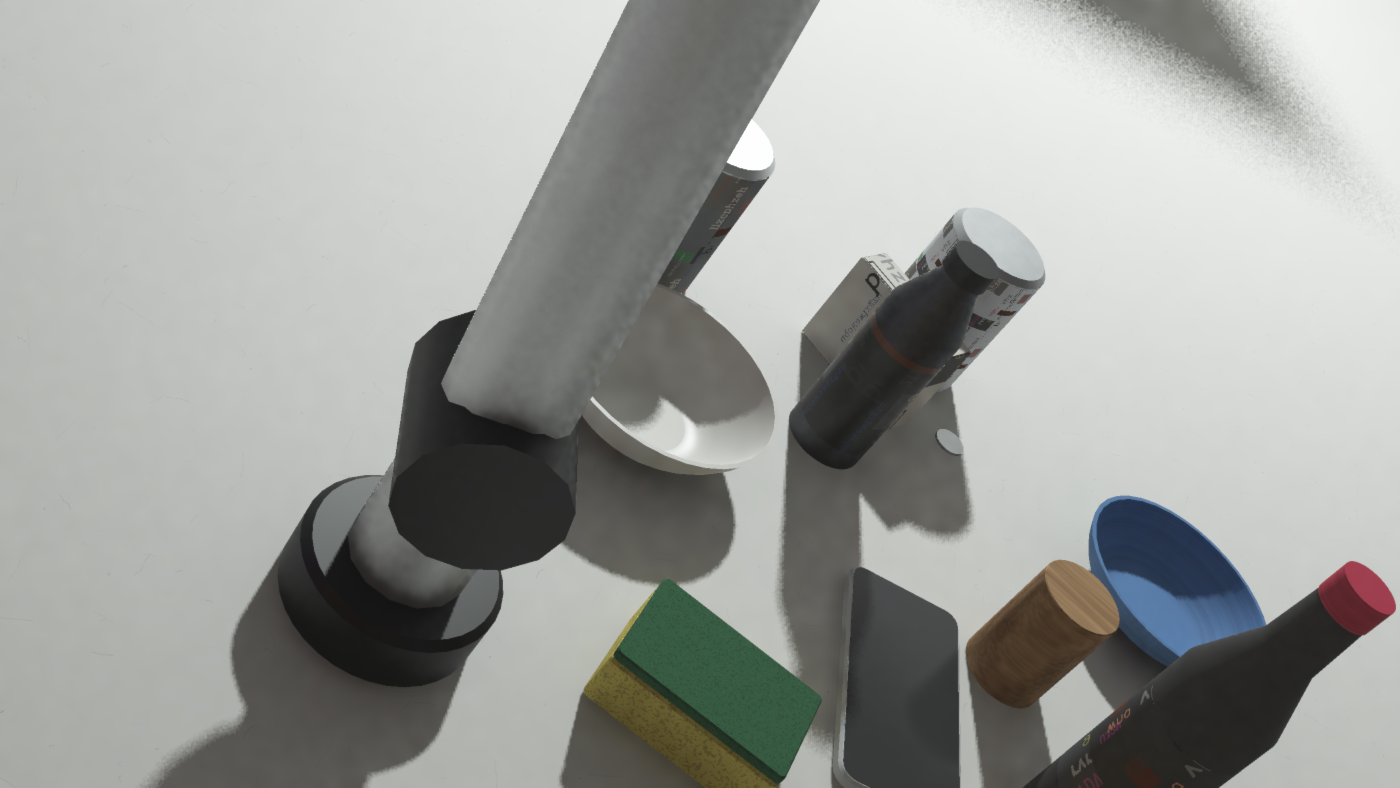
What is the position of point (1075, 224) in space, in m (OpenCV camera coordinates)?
(0.325, -0.147, 1.456)

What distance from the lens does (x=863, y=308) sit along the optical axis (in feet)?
3.524

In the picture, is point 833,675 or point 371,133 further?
point 371,133

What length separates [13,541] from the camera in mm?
688

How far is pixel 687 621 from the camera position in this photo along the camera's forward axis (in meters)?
0.811

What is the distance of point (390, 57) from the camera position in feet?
3.514

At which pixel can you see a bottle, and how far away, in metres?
[1224,696], 0.801 metres

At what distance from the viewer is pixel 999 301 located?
1.083m

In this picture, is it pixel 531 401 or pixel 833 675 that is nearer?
pixel 531 401

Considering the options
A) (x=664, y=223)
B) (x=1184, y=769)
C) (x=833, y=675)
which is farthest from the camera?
(x=833, y=675)

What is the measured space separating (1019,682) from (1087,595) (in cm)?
6.2

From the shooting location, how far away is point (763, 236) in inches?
45.90

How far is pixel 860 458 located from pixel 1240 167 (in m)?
0.924

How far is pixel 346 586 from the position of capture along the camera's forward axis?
2.354 feet

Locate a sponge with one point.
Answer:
(703,694)

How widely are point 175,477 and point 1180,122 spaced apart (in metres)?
1.302

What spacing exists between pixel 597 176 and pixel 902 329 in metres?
0.408

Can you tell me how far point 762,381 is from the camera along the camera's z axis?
3.204 feet

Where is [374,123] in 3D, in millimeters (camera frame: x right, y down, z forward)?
(-196, -163, 1014)
